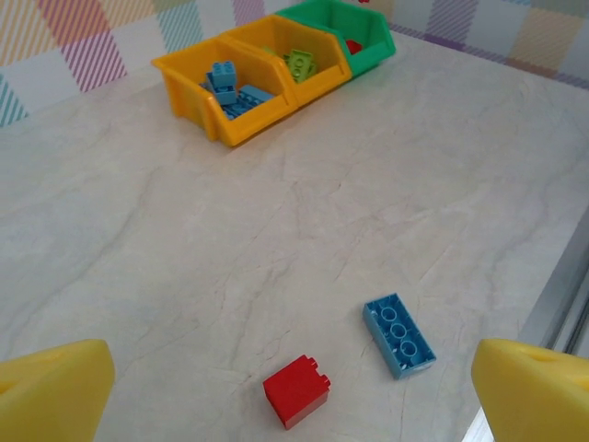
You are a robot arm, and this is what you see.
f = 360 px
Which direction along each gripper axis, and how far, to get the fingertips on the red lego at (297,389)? right: 0.6cm, down: 15.2cm, forward: 11.5cm
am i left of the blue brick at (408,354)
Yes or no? yes
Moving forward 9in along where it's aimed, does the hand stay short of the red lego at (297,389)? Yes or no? no
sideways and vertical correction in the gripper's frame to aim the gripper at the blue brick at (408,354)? right: 9.4cm, down: 14.7cm
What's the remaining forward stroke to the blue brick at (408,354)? 14.2cm
